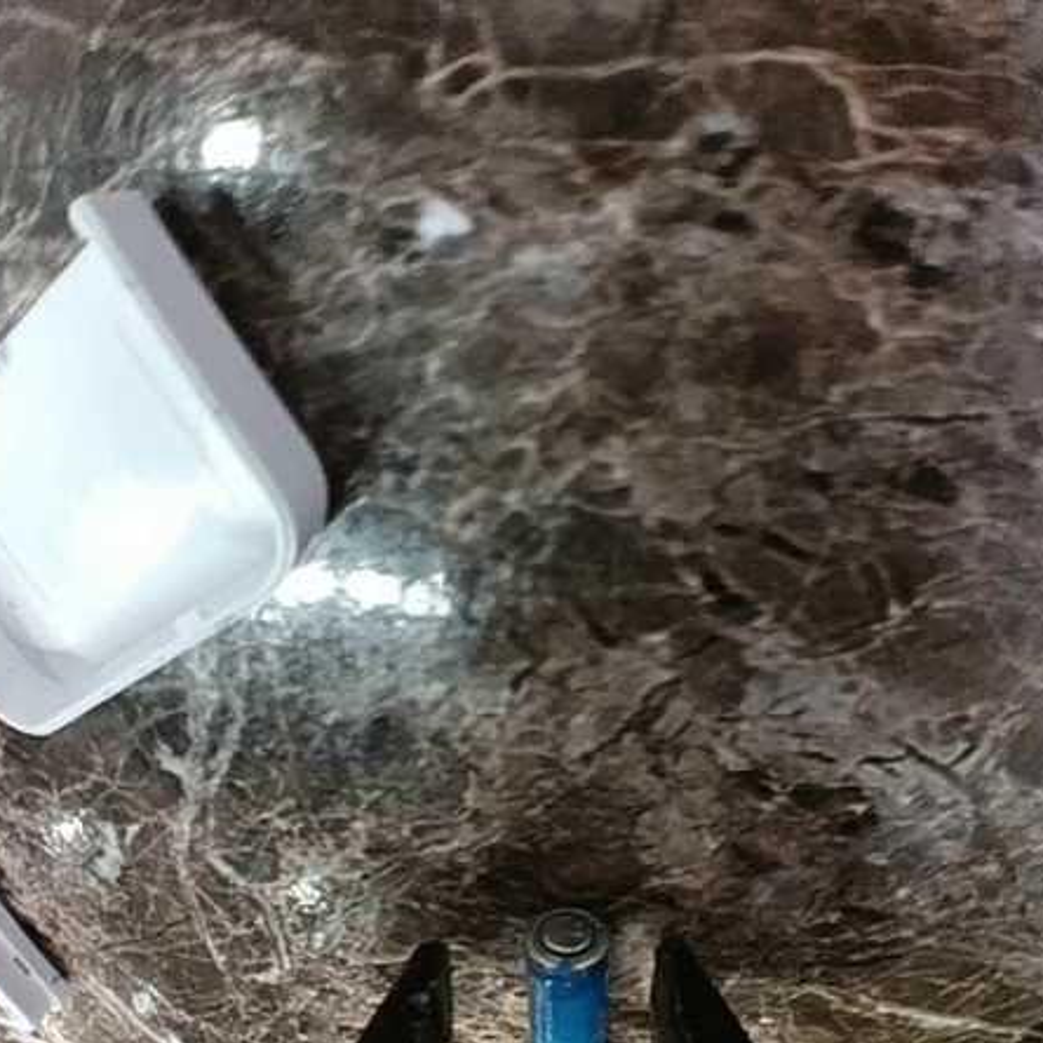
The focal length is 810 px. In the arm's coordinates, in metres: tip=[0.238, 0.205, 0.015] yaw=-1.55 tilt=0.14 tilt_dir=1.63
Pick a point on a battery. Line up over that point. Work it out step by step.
Battery: at (567, 940)
Going straight down, the gripper lands at: (551, 973)
Gap right in the picture ≈ 0.002 m
Gap up in the picture ≈ 0.008 m
Picture right, in the arm's axes = (cos(yaw), sin(yaw)) = (cos(-1.55), sin(-1.55)) = (0.021, -1.000)
Picture up, in the arm's axes = (-sin(yaw), cos(yaw)) = (1.000, 0.021)
Move = gap right * picture right + gap up * picture up = 0.002 * (0.021, -1.000) + 0.008 * (1.000, 0.021) = (0.008, -0.002) m
Goal = tip + move = (0.238, 0.205) + (0.008, -0.002) = (0.246, 0.203) m
Distance to move = sqrt(0.008^2 + (-0.002)^2) = 0.008 m
Lined up already (within 0.02 m)? 0.008 < 0.02, so yes
